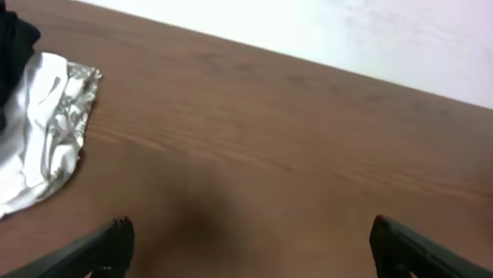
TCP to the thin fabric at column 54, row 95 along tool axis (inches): 8.2
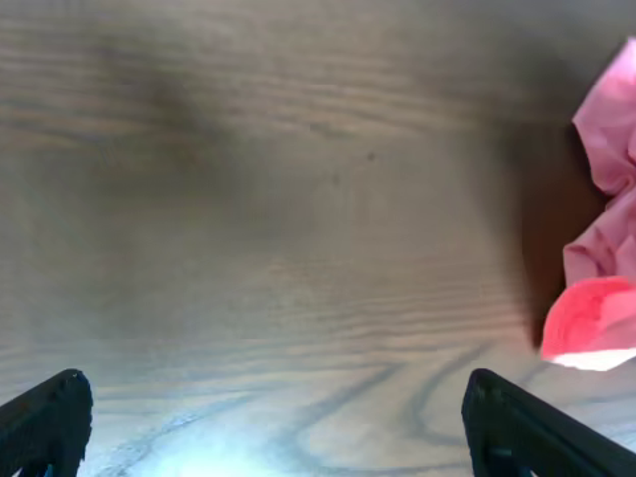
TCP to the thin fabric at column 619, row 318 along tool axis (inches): 7.0
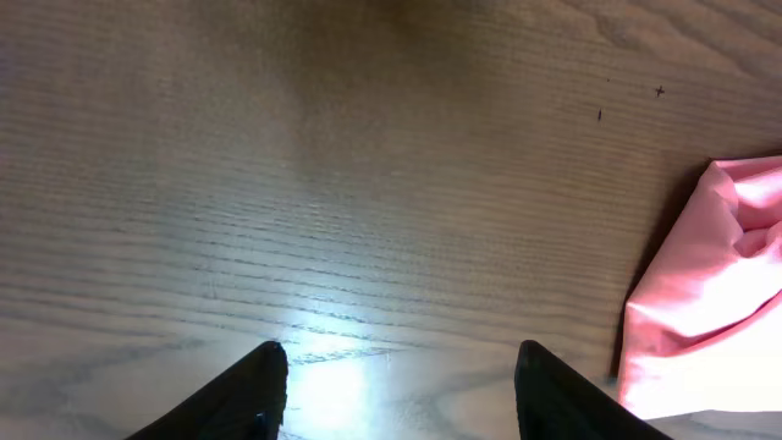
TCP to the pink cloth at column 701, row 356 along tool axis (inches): 4.3
